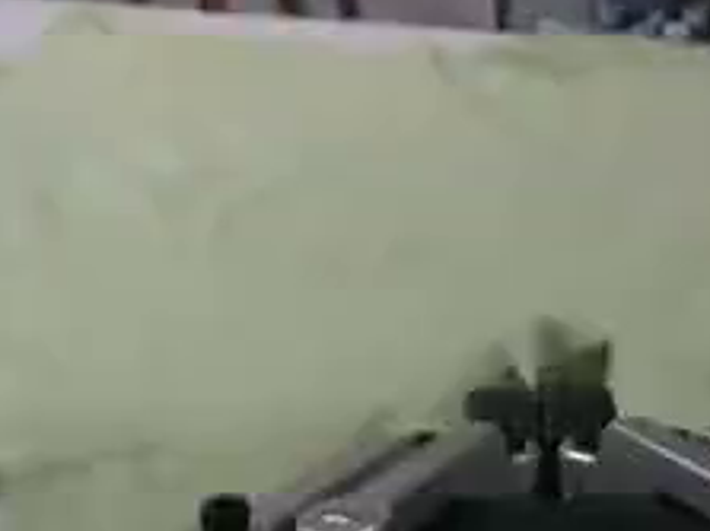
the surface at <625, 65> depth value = 24.0 inches
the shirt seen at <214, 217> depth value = 18.7 inches
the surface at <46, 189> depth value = 20.6 inches
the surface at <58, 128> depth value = 23.6 inches
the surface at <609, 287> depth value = 15.0 inches
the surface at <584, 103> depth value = 22.2 inches
